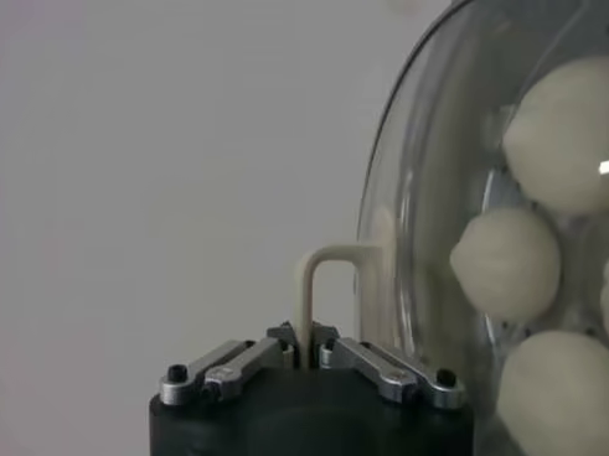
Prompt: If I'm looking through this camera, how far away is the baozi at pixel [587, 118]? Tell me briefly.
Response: Approximately 0.205 meters.

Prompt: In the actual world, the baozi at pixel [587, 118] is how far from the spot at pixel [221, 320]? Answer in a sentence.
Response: I'd say 0.416 meters.

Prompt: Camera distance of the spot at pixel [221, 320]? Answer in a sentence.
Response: The camera is 0.500 meters from the spot at pixel [221, 320].

